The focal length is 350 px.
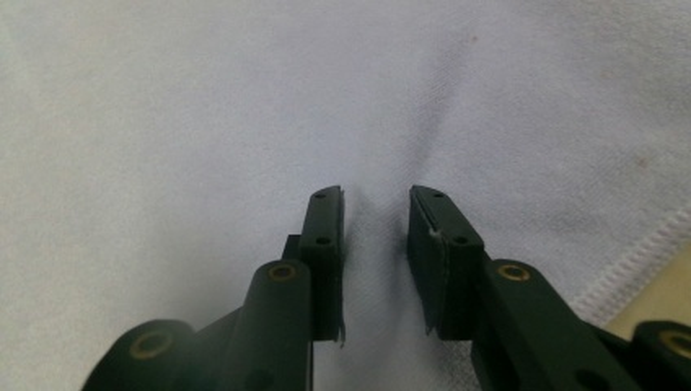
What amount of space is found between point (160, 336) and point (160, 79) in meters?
0.145

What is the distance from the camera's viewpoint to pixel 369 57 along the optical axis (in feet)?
0.493

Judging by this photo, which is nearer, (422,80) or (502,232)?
(502,232)

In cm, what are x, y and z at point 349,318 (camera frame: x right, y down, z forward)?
(0.2, 3.4, 9.9)

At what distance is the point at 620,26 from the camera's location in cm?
14.4

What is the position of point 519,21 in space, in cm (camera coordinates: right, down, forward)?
(7.4, -7.4, 14.8)

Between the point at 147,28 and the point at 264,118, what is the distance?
9.6cm

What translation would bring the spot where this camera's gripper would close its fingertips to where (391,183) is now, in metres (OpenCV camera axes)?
(0.007, -0.013, 0.005)

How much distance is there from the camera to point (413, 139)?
0.125 meters

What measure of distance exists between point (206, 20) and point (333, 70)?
0.078 m

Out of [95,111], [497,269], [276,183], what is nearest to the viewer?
[497,269]

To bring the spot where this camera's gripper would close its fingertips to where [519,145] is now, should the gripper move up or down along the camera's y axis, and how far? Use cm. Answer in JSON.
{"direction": "up", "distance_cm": 2.5}

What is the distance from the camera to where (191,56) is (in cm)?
17.0

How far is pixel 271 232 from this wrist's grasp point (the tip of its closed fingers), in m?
0.034

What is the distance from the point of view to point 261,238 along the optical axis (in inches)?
4.65

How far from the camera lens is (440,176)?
12.0 cm

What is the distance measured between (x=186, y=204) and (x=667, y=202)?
0.168 meters

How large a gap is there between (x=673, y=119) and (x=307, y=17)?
0.155 m

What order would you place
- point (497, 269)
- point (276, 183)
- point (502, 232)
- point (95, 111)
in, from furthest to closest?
point (95, 111)
point (276, 183)
point (502, 232)
point (497, 269)

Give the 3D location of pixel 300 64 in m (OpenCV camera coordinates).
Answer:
(-0.019, -0.059, 0.157)

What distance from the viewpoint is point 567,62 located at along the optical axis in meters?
0.135

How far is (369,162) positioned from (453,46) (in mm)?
65

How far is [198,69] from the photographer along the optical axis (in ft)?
0.544

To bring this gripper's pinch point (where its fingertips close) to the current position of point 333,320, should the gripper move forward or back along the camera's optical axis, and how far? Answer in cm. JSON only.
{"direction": "back", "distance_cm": 3.5}

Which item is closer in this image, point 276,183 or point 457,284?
point 457,284

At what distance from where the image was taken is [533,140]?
4.67 inches

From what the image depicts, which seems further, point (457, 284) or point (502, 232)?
point (502, 232)
